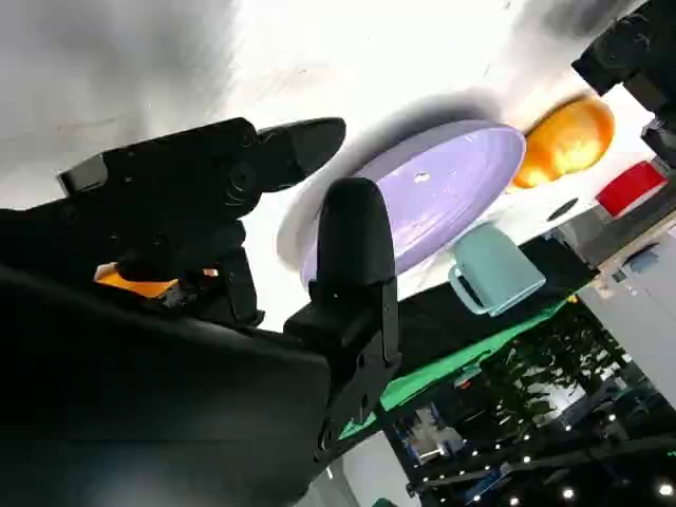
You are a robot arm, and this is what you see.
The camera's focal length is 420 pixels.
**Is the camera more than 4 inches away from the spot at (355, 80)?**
yep

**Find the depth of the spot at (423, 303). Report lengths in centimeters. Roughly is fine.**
98 centimeters from the camera.

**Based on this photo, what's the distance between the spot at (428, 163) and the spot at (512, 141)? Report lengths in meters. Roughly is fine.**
Roughly 0.06 meters in a straight line.

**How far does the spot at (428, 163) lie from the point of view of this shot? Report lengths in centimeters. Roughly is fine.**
The spot at (428, 163) sits about 29 centimeters away.

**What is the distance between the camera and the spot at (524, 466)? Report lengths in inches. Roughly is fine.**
I'd estimate 167 inches.

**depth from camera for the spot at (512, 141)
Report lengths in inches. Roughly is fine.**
I'd estimate 11 inches.

